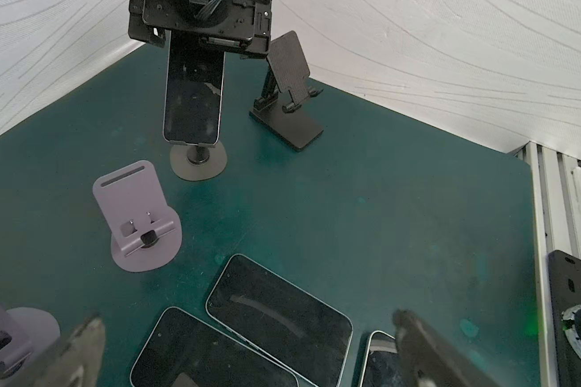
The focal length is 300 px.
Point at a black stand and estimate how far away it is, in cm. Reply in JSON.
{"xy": [287, 66], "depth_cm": 43.4}
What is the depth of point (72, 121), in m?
0.479
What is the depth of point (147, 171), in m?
0.295
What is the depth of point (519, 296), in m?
0.348
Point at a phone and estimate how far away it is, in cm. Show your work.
Position in the image: (269, 312)
Endpoints: (218, 281), (345, 360)
Apparent span = sqrt((345 - 218)**2 + (360 - 281)**2) = 150 px
Real span ~ 14.8 cm
Depth = focal length * real span / apparent span = 300 * 14.8 / 150 = 29.6 cm
